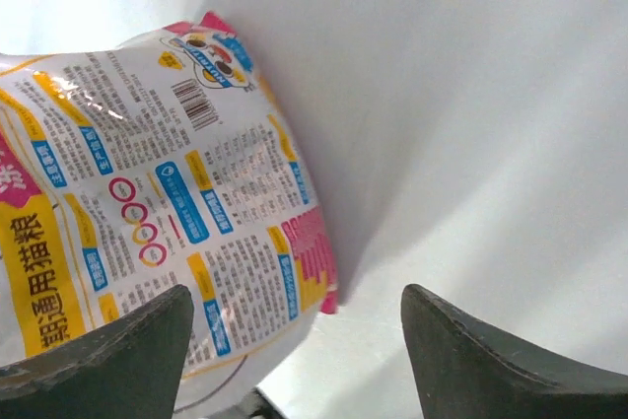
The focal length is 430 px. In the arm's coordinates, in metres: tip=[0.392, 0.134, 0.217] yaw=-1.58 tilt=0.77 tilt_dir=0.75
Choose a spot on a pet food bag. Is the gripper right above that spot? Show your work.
Pet food bag: pixel (94, 179)
Where the gripper would land: (452, 179)
Offset right in the picture ≈ -0.174 m
Offset up in the picture ≈ 0.012 m
Picture right, in the arm's axes = (cos(yaw), sin(yaw)) = (cos(-1.58), sin(-1.58)) = (-0.009, -1.000)
Picture up, in the arm's axes = (-sin(yaw), cos(yaw)) = (1.000, -0.009)
Move = offset right × picture right + offset up × picture up = -0.174 × (-0.009, -1.000) + 0.012 × (1.000, -0.009) = (0.014, 0.174) m
Target = tip + move = (0.392, 0.134) + (0.014, 0.174) = (0.406, 0.308) m
Distance to move = √(0.014² + 0.174²) = 0.175 m
Lined up (within 0.02 m)? 0.175 ≥ 0.02, so no
